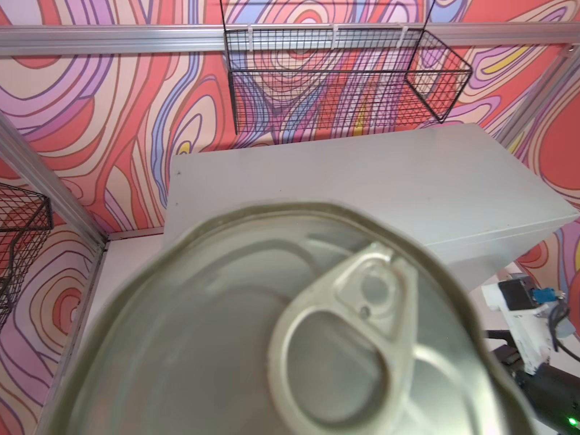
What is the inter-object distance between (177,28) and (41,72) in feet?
0.834

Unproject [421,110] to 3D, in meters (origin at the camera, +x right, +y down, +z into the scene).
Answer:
(0.340, -0.261, 0.628)

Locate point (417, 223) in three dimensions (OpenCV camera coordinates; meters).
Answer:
(0.158, 0.007, 0.304)

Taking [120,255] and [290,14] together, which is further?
[120,255]

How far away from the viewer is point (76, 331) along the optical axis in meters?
0.586

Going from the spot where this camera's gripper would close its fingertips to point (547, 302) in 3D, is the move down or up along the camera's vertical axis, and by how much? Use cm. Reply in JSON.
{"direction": "down", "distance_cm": 4.2}

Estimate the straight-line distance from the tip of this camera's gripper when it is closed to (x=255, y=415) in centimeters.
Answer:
8.1

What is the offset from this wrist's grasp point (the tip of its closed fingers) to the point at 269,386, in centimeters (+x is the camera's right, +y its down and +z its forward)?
(-1.2, 5.2, 6.2)

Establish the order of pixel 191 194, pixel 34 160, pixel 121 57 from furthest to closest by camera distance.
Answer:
pixel 34 160
pixel 121 57
pixel 191 194

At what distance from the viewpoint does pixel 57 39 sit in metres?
0.373

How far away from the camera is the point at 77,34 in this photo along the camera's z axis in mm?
374

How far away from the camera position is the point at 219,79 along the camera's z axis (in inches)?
19.17

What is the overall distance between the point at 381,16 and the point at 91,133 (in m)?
0.629

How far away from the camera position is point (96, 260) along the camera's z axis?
68.9 cm

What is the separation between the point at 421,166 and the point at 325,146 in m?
0.148

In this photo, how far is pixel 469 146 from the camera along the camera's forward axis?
1.330ft

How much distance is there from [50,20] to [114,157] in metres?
0.246

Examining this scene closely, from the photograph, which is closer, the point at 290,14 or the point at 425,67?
the point at 290,14

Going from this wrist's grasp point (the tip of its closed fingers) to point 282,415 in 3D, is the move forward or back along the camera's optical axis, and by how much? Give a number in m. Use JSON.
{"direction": "back", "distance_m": 0.034}

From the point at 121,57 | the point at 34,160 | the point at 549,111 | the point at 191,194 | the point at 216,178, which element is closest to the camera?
the point at 191,194

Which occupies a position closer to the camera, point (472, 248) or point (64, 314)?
point (472, 248)

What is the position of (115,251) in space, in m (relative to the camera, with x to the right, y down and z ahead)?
(-0.480, 0.086, 0.665)

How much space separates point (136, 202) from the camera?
661mm

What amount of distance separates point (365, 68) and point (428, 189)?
0.326 meters

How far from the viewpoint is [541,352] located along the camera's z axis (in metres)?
0.276

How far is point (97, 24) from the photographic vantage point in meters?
0.387

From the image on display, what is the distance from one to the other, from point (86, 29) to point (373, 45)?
483 mm
